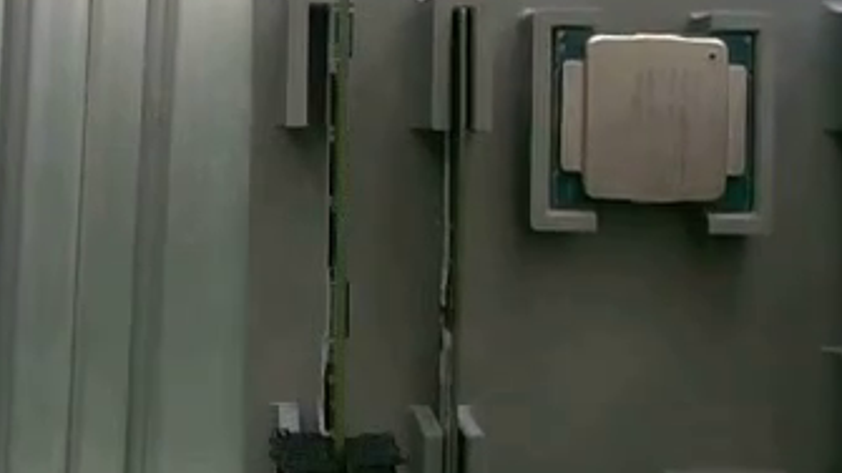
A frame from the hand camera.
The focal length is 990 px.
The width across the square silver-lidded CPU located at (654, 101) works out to 5 cm.
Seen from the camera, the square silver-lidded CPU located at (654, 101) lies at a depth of 26 cm.
